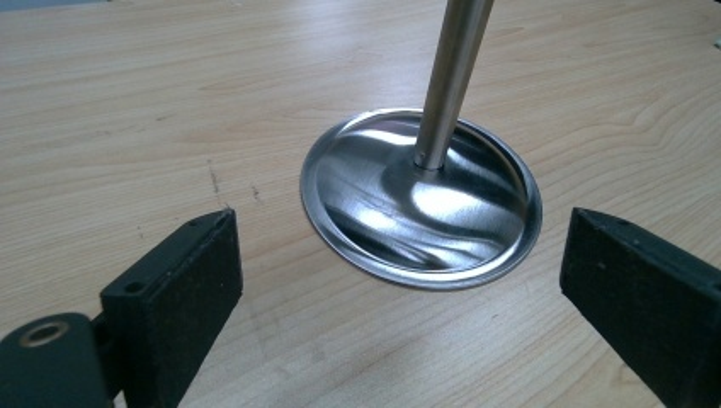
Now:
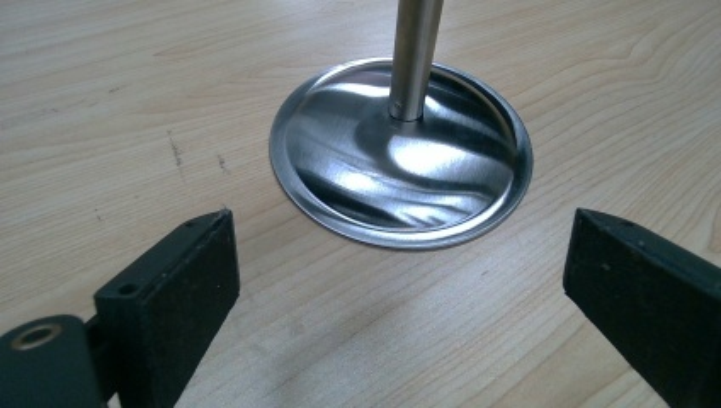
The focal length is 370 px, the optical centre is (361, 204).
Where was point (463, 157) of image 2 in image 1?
[479, 206]
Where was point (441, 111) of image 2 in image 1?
[460, 162]
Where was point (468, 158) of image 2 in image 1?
[483, 208]
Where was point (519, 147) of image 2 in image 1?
[530, 200]
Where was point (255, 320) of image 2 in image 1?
[281, 344]
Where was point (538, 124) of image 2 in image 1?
[547, 181]
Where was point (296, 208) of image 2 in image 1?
[323, 241]
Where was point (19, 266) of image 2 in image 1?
[67, 274]
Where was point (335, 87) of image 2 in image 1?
[364, 133]
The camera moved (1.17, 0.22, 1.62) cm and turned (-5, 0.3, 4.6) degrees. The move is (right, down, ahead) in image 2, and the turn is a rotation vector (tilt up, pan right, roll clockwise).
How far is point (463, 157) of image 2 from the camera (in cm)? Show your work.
Same point in image 1: (479, 206)
Lens distortion: small
Without the rotation = (479, 206) rotated by (5, -0.3, -4.6) degrees = (476, 164)
Shift in x = 476 - 463 = 13 px
Pixels from centre = 476 - 361 = 115 px
Depth = (focal length * move right - pixels from centre * move ahead) / shift = (370 * 1.17 - 115 * 1.62) / 13 = (432.9 - 186.3) / 13 = 246.6 / 13 = 19.0 cm
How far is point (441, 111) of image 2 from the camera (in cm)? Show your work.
Same point in image 1: (460, 162)
Lens distortion: small
Without the rotation = (460, 162) rotated by (5, -0.3, -4.6) degrees = (454, 121)
Shift in x = 454 - 441 = 13 px
Pixels from centre = 454 - 361 = 93 px
Depth = (focal length * move right - pixels from centre * move ahead) / shift = (370 * 1.17 - 93 * 1.62) / 13 = (432.9 - 150.66) / 13 = 282.24 / 13 = 21.7 cm
